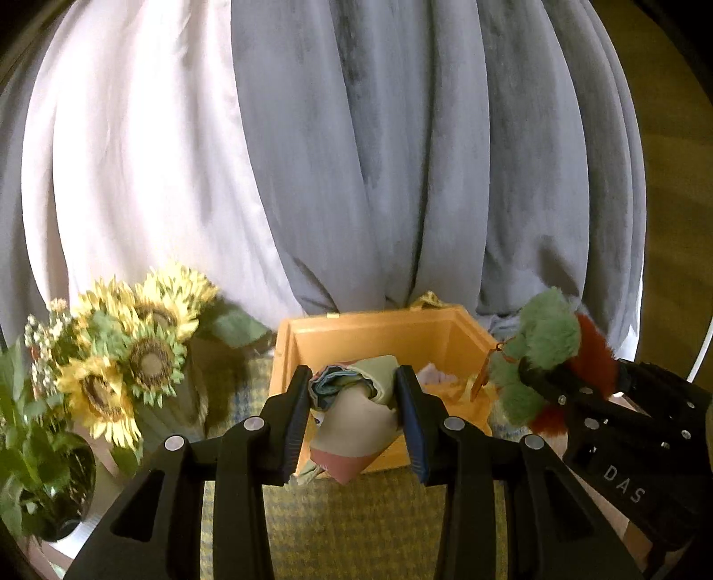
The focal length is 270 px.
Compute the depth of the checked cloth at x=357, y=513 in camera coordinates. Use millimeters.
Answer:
approximately 253 mm
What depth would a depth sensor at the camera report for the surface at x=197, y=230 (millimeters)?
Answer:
approximately 315 mm
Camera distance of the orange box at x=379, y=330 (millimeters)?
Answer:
approximately 425 mm
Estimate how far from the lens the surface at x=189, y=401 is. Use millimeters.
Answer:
approximately 280 mm
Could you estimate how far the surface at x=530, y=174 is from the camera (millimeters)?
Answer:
approximately 324 mm
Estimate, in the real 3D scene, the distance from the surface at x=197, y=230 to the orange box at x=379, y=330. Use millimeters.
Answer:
approximately 306 mm
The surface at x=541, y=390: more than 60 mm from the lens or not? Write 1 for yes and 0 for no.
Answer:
1
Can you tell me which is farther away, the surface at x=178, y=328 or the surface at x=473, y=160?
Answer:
the surface at x=473, y=160
